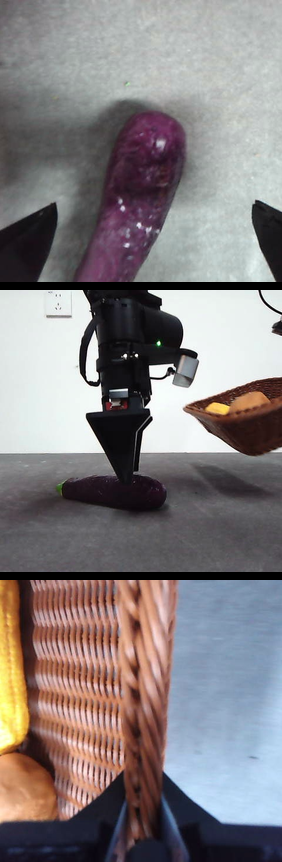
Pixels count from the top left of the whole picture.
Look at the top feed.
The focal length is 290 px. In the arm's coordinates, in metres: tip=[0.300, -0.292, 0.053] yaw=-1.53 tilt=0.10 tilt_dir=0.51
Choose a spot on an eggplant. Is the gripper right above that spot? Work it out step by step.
Eggplant: pixel (138, 210)
Spot straight below the gripper: (156, 200)
Gap right in the picture ≈ -0.009 m
Gap up in the picture ≈ -0.006 m
Picture right, in the arm's axes = (cos(yaw), sin(yaw)) = (cos(-1.53), sin(-1.53)) = (0.041, -0.999)
Picture up, in the arm's axes = (-sin(yaw), cos(yaw)) = (0.999, 0.041)
Move = gap right · picture right + gap up · picture up = -0.009 · (0.041, -0.999) + (-0.006) · (0.999, 0.041) = (-0.006, 0.009) m
New position = tip + move = (0.300, -0.292) + (-0.006, 0.009) = (0.294, -0.283) m
Length of the move = √((-0.006)² + 0.009²) = 0.011 m
Lined up (within 0.02 m)? 0.011 < 0.02, so yes
